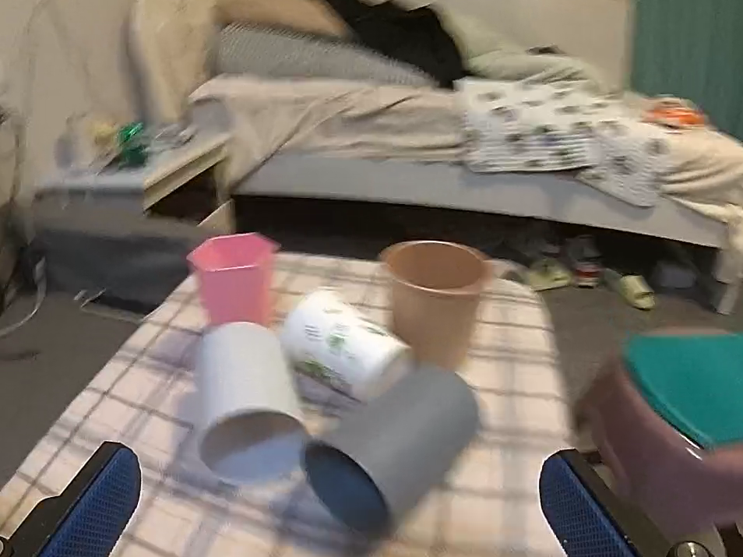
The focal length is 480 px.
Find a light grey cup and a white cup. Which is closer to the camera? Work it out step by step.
Light grey cup: at (371, 469), depth ≈ 23.3 cm
White cup: at (332, 343), depth ≈ 34.9 cm
Depths: 23.3 < 34.9
Closer: light grey cup
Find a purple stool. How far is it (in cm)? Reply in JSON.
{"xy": [699, 484], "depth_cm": 35.4}
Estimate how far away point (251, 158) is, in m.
1.474
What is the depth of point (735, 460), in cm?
34.0
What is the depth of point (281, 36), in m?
1.526
